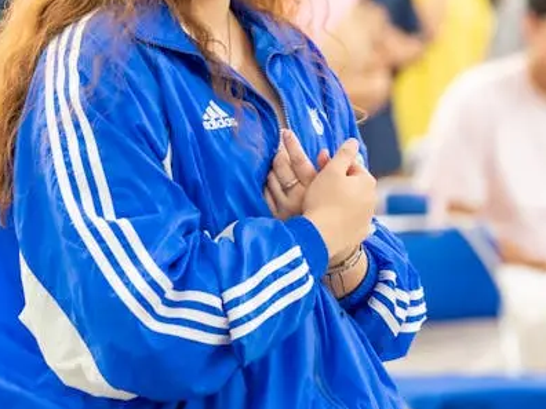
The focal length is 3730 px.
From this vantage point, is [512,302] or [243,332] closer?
[243,332]

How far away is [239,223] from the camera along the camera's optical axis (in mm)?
3705

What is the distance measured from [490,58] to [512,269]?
465 cm

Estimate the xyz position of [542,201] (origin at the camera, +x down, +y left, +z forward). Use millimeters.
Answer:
(-7, -682, 9433)

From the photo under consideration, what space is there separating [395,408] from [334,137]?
34 cm

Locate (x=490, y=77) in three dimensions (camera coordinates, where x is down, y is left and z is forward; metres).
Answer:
(-0.32, -0.55, 9.44)

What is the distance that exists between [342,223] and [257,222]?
0.45ft

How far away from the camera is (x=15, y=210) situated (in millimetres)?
3756

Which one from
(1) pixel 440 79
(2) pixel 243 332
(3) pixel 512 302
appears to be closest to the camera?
(2) pixel 243 332

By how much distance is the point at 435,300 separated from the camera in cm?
896

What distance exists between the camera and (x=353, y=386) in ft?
12.6

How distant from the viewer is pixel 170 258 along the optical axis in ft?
11.8

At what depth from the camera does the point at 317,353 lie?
3847mm

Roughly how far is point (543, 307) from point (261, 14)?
15.8ft

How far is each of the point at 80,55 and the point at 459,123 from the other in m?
5.71

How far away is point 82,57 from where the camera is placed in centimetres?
371

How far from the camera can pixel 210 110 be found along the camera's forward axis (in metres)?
3.79

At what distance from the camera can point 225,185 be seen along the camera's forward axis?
3781 mm

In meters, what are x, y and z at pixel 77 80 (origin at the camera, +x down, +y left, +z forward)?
(-0.12, 0.19, 3.68)

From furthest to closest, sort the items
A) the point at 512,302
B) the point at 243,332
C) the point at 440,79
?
1. the point at 440,79
2. the point at 512,302
3. the point at 243,332

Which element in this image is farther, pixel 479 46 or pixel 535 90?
pixel 479 46

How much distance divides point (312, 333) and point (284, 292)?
194 millimetres
